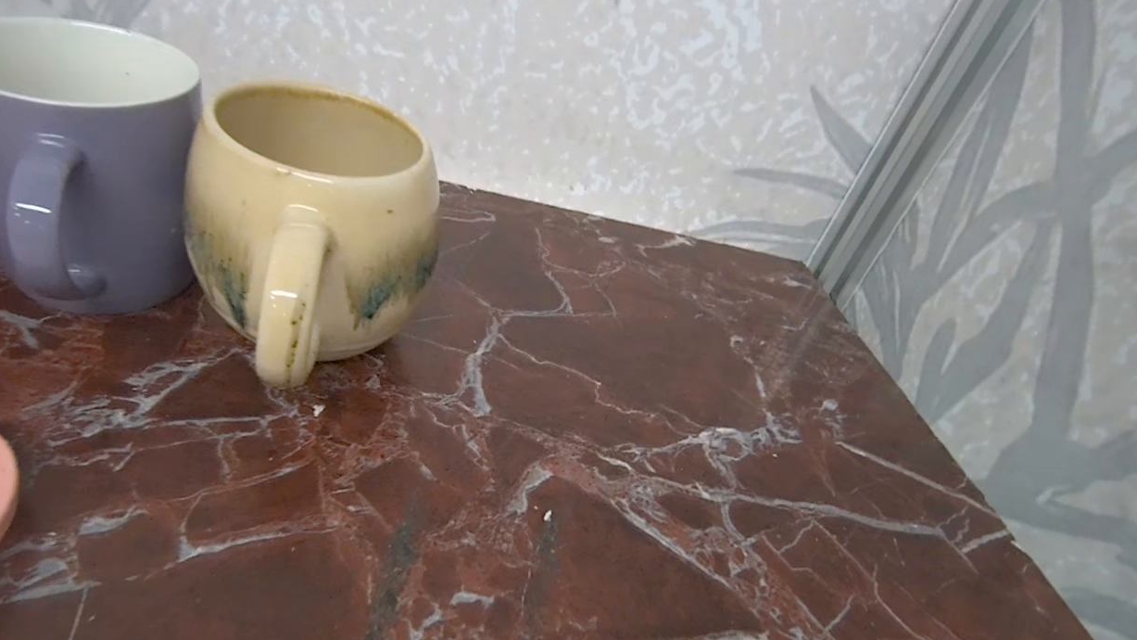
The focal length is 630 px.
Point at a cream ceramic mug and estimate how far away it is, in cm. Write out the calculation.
Position in the image: (315, 192)
Edges: (185, 234), (437, 234)
Apparent size = 437 - 185 = 252 px
Actual size ≈ 9.4 cm
Depth = focal length · actual size / apparent size = 630 · 9.4 / 252 = 23.5 cm
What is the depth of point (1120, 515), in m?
0.321
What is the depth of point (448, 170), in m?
0.484
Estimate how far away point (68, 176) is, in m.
0.212
